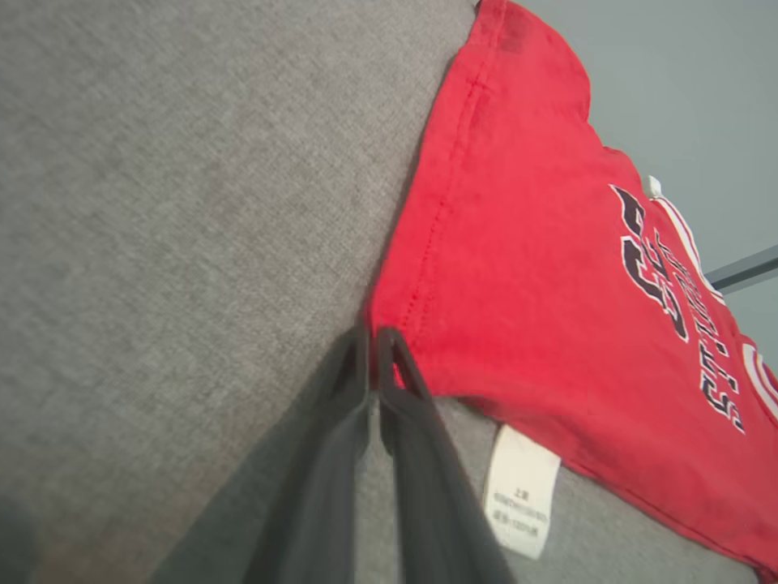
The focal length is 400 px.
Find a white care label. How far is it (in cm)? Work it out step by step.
Location: (526, 465)
Endpoints: (509, 549), (530, 440)
Apparent size = √((530 − 509)² + (549 − 440)²) = 111 px
Physical size ≈ 3.2 cm
Distance from the camera = focal length × physical size / apparent size = 400 × 3.2 / 111 = 11.5 cm
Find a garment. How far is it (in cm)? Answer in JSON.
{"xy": [554, 307], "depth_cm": 15.3}
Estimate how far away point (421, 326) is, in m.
0.112
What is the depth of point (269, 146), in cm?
10.5
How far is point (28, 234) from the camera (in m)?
0.071
